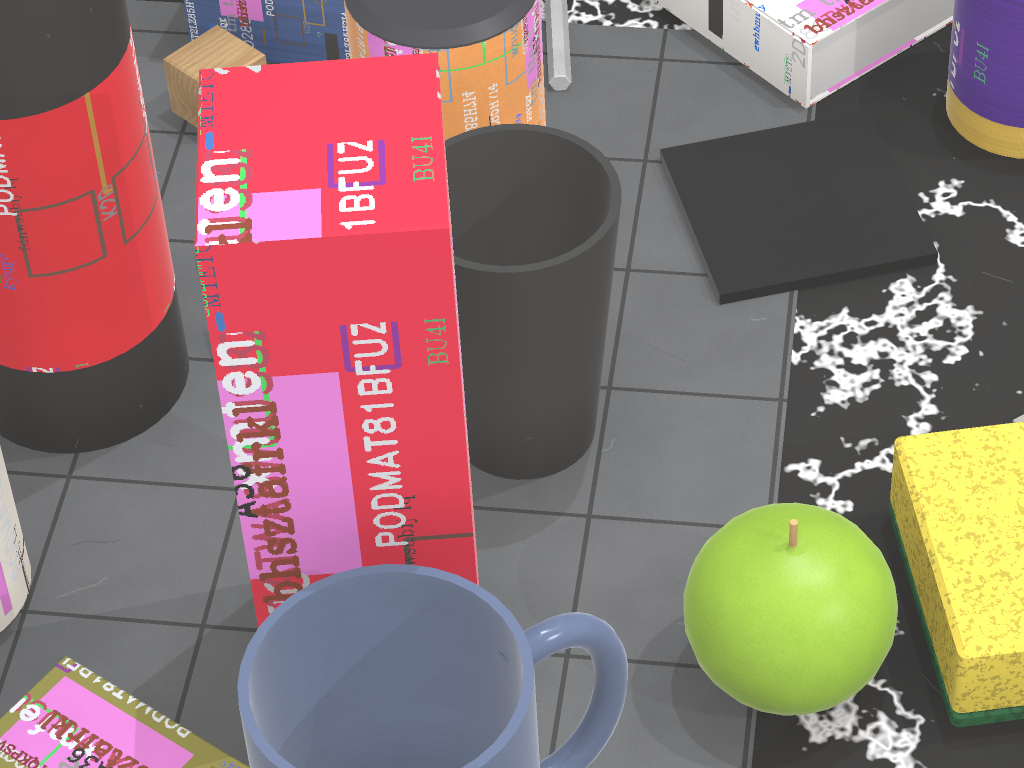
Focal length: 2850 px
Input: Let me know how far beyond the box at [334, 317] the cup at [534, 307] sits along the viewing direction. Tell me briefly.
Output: Depth difference is 138 mm.
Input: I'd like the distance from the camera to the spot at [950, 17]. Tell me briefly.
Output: Looks like 1119 mm.
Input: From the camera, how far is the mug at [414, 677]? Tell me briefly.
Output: Around 829 mm.
